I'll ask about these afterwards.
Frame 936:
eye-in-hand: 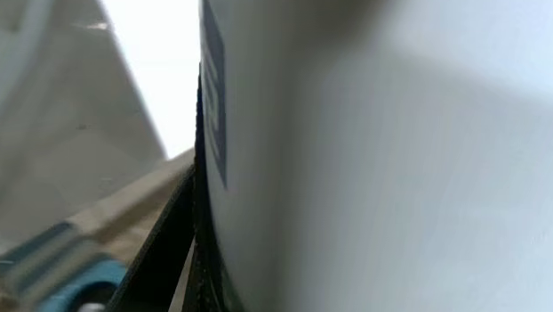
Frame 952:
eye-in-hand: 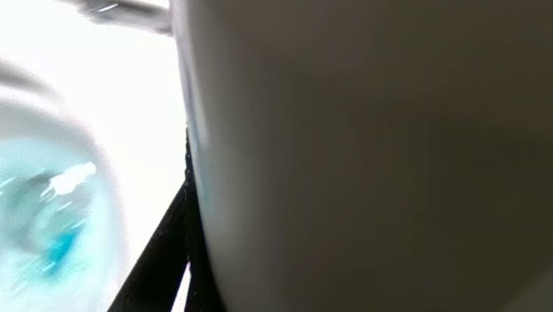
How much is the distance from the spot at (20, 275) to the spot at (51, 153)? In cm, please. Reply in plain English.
Straight-line distance, the spot at (20, 275) to the spot at (51, 153): 11.1 centimeters.

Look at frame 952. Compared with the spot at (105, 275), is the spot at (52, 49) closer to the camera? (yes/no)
Yes

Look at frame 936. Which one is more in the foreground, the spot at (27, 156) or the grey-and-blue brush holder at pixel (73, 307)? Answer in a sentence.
When the spot at (27, 156) and the grey-and-blue brush holder at pixel (73, 307) are compared by distance to the camera, the closer is the spot at (27, 156).

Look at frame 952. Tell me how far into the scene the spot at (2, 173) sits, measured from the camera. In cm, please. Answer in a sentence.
The distance between the lens and the spot at (2, 173) is 48.8 centimeters.

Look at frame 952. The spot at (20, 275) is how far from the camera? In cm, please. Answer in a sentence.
The depth of the spot at (20, 275) is 49.4 centimeters.

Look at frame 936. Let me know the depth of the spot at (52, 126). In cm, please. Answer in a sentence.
The camera is separated from the spot at (52, 126) by 27.9 centimeters.

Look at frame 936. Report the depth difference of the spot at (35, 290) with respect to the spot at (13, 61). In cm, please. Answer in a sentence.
Along the optical axis, the spot at (35, 290) is offset behind the spot at (13, 61) by 33.2 centimeters.

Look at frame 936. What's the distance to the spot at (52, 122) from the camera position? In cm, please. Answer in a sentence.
The depth of the spot at (52, 122) is 27.8 centimeters.

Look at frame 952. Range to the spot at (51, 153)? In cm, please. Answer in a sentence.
Along the camera's viewing axis, the spot at (51, 153) is 49.9 centimeters out.

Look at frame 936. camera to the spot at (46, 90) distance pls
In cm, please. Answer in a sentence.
The spot at (46, 90) lies at roughly 27.5 centimeters from the camera.

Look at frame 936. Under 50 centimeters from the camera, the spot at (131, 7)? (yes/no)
Yes

